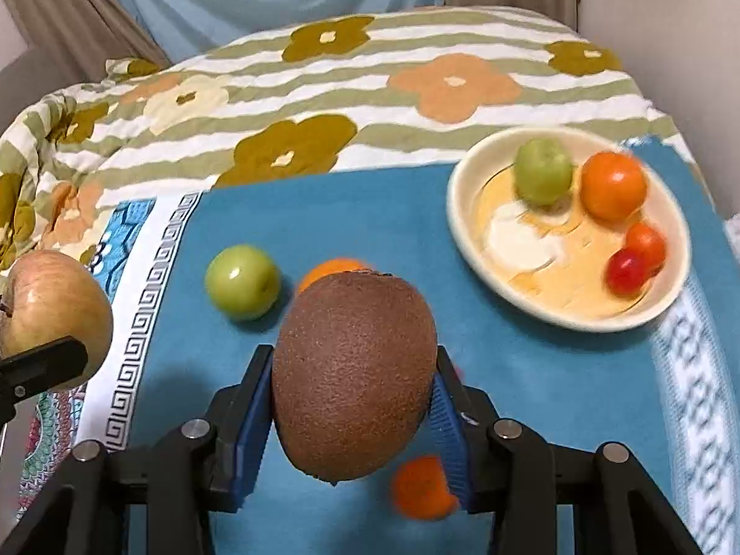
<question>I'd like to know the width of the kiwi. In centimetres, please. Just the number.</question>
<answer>4.3</answer>
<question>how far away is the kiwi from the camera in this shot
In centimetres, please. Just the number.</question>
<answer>9.2</answer>
